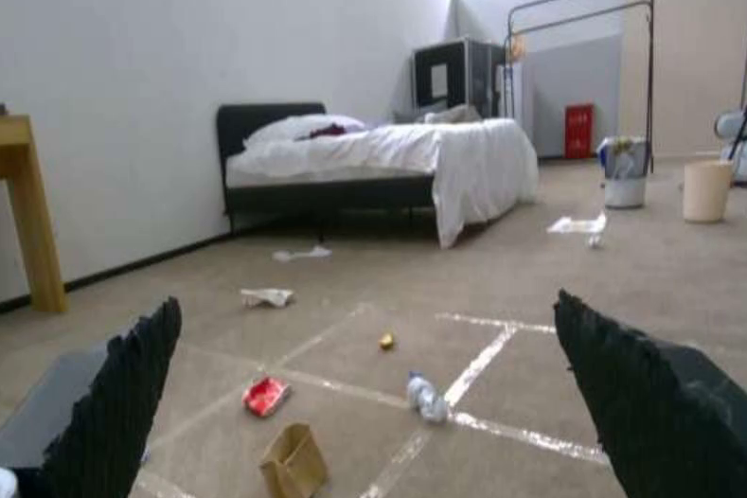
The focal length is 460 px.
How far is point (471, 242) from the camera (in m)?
2.728
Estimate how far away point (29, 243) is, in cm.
249.6
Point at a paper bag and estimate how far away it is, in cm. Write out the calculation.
Location: (293, 465)
Endpoints: (265, 479), (321, 454)
Apparent size = √((321 - 265)² + (479 - 454)²) = 61 px
Real size ≈ 12.7 cm
Distance from the camera = focal length · real size / apparent size = 460 · 12.7 / 61 = 95.8 cm
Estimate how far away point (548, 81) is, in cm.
617.2
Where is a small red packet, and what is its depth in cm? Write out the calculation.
Location: (267, 394)
Endpoints: (251, 412), (277, 380)
Apparent size = √((277 - 251)² + (412 - 380)²) = 41 px
Real size ≈ 12.3 cm
Distance from the camera = focal length · real size / apparent size = 460 · 12.3 / 41 = 138.0 cm
